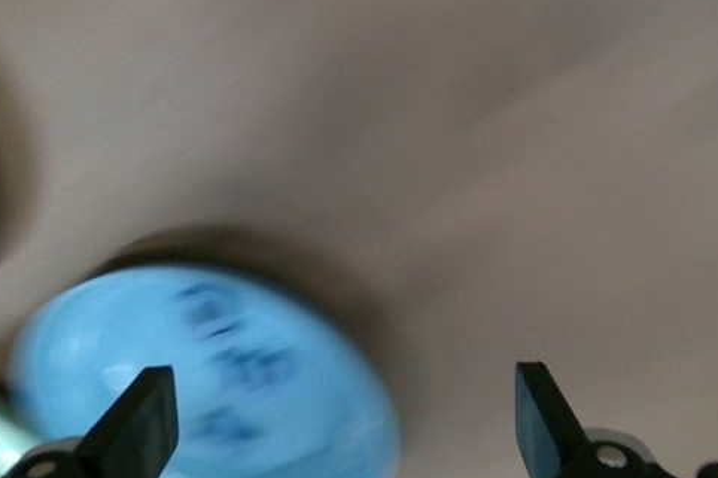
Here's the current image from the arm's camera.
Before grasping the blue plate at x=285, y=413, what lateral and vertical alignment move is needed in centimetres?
4.2 to the left and 9.2 down

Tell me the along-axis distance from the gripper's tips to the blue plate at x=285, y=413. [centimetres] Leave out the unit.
13.6

